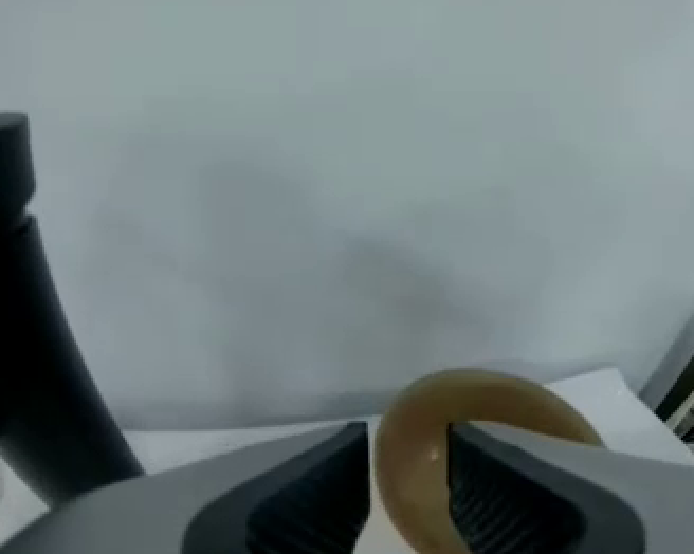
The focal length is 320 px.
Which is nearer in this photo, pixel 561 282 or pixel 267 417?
pixel 561 282

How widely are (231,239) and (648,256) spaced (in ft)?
0.98

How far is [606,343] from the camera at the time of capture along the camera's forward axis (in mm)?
220

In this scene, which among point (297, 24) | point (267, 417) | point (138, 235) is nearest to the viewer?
point (297, 24)

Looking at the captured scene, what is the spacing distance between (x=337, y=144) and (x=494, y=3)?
10.8 cm

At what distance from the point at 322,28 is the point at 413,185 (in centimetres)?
8.5

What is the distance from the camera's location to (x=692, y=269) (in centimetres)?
19.9

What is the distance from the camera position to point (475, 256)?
6.85 inches

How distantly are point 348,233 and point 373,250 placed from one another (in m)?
0.02

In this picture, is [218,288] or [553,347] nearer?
[218,288]

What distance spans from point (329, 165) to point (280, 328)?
9.4 cm

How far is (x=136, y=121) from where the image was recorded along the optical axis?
0.13 m

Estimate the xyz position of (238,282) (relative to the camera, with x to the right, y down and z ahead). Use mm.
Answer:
(-58, 3, 169)

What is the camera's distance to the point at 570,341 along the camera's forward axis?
0.696ft

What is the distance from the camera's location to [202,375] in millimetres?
193

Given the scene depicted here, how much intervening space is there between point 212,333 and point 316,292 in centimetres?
6.5

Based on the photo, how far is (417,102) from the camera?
0.453ft

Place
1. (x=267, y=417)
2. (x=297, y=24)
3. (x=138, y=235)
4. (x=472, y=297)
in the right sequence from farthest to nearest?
(x=267, y=417) → (x=472, y=297) → (x=138, y=235) → (x=297, y=24)

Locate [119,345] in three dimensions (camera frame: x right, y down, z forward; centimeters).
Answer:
(-13.9, 4.1, 17.9)

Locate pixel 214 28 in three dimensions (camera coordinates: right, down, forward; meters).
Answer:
(-0.063, -0.107, 0.118)

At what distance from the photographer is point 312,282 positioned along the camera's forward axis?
0.17 metres

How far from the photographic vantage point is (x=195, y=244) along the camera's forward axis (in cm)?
15.8

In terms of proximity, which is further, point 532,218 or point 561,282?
point 561,282
